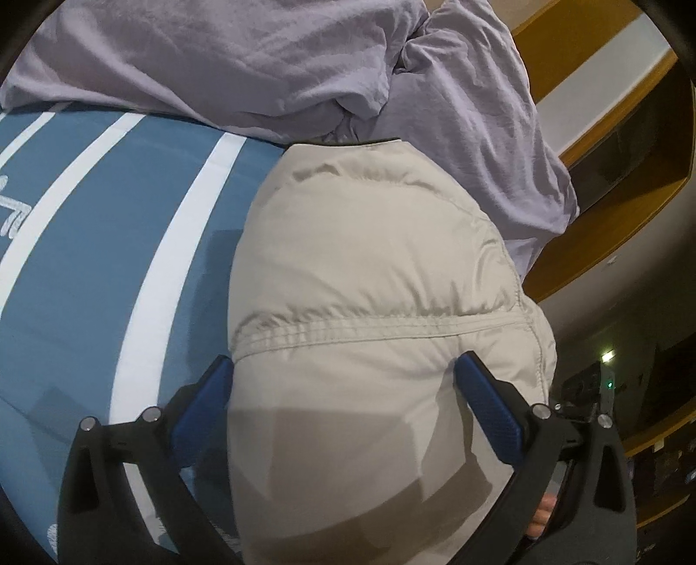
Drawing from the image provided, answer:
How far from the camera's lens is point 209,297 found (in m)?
0.16

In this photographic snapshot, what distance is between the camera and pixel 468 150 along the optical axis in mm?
303

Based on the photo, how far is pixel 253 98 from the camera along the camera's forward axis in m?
0.23

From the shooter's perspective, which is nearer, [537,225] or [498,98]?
[498,98]

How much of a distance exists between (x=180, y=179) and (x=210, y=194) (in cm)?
3.3

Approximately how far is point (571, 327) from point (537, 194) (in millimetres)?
2589

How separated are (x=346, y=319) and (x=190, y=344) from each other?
97 mm

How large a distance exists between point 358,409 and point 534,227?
56.0 cm

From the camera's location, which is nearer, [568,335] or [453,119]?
[453,119]

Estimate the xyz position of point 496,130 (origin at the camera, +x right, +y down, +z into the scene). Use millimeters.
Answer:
(217, -224, 296)

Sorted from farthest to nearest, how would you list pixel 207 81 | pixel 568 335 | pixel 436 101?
pixel 568 335
pixel 436 101
pixel 207 81

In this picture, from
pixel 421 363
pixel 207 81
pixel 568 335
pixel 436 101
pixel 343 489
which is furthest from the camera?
pixel 568 335

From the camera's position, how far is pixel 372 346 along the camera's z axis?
0.10 metres

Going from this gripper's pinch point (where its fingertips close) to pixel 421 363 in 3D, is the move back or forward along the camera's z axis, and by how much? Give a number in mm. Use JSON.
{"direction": "back", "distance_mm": 26}

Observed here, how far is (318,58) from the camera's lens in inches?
8.51

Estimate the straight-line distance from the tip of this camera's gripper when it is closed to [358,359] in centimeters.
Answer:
3.3

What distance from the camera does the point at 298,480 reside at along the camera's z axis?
0.08 meters

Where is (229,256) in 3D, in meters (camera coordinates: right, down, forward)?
(-0.085, -0.020, 0.180)

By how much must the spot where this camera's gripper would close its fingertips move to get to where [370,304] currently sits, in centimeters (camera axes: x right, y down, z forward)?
(1.0, -2.7, -2.3)

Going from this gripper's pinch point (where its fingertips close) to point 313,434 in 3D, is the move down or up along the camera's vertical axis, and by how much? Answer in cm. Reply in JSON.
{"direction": "down", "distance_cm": 1.9}

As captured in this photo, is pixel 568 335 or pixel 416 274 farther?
pixel 568 335

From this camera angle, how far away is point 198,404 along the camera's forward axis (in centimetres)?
7.6

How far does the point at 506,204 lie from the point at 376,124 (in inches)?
10.12

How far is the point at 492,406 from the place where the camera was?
0.08 m

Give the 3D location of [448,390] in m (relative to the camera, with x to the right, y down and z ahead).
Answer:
(0.044, 0.046, 0.105)

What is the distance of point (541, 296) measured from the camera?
127.5cm

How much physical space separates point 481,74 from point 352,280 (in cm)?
36.9
